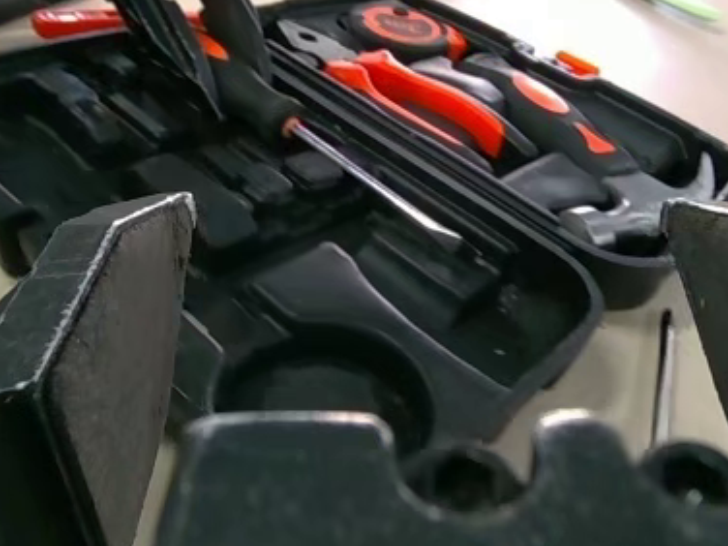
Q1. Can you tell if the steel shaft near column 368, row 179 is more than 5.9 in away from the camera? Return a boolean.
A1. True

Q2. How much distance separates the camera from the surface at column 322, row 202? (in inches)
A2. 11.0 in.

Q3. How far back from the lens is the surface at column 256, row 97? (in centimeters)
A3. 30.3 cm.

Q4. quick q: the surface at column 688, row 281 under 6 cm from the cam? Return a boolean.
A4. False

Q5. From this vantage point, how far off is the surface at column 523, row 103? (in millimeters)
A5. 356 mm.

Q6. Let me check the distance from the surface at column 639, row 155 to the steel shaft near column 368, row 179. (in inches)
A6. 5.7 in.

